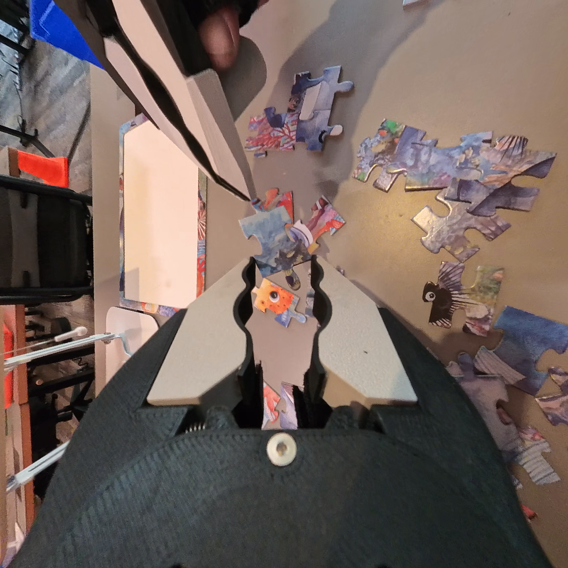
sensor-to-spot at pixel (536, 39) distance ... 5.6in
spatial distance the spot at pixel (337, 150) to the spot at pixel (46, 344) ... 137.7in
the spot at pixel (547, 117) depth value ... 5.6in
